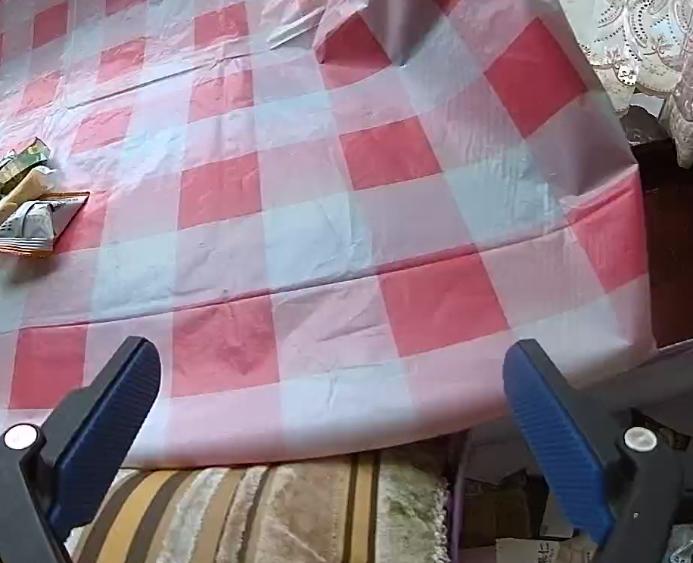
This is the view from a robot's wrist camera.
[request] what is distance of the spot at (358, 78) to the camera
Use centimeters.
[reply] 33.2 centimeters.
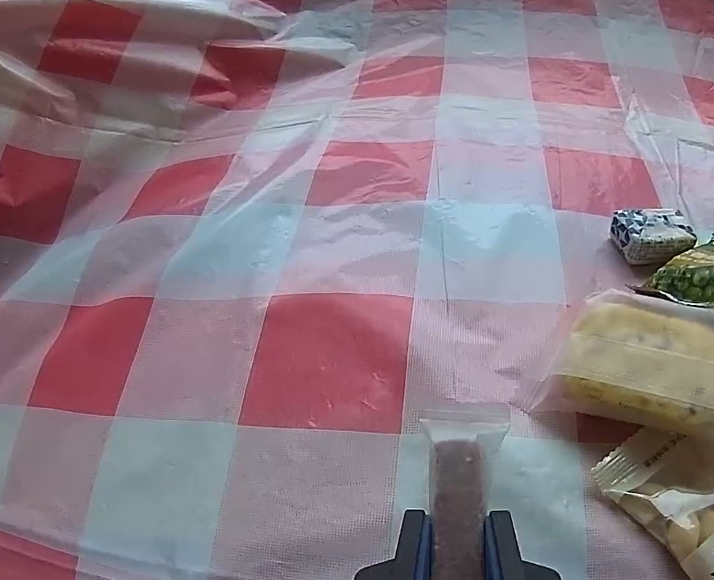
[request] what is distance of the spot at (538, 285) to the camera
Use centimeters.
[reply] 18.1 centimeters.
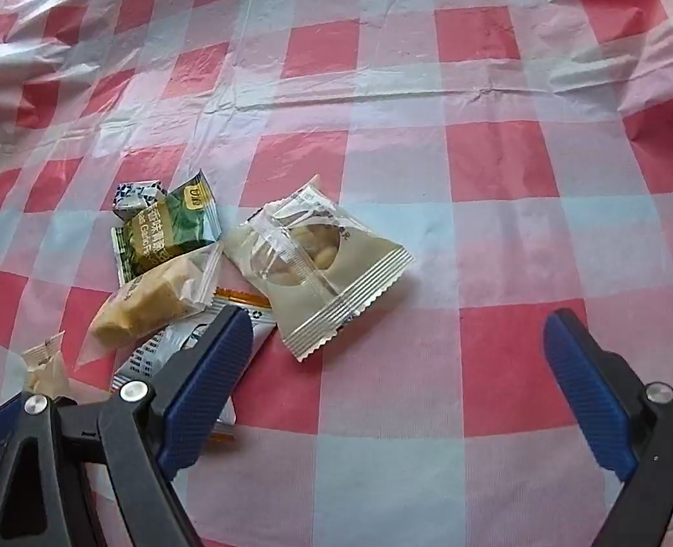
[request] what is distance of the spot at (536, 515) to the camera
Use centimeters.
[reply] 11.7 centimeters.
